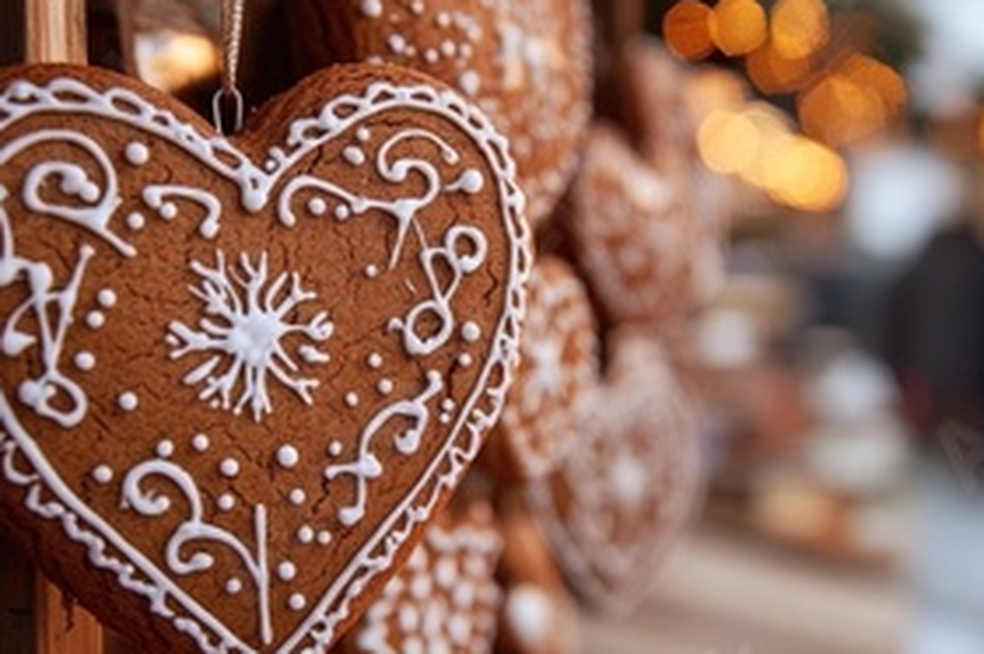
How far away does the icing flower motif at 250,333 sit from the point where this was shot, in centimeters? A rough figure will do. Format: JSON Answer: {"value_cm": 44}
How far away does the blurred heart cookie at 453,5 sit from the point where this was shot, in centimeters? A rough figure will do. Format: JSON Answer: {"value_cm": 55}
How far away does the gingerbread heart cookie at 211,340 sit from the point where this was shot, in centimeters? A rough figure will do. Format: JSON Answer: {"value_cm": 44}
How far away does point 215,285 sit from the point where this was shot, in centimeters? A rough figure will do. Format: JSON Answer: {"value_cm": 44}
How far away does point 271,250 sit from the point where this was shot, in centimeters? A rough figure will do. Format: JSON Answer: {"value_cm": 45}
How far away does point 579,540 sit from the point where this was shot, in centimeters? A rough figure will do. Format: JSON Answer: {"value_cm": 79}
